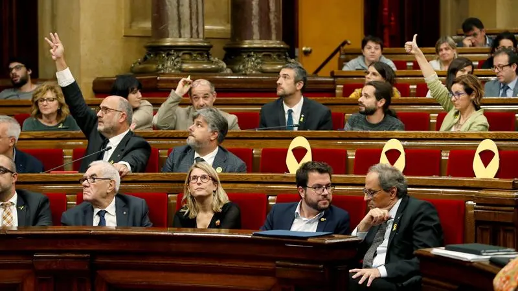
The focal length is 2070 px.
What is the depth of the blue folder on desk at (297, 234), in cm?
685.9
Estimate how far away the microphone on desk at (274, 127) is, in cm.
1281.2
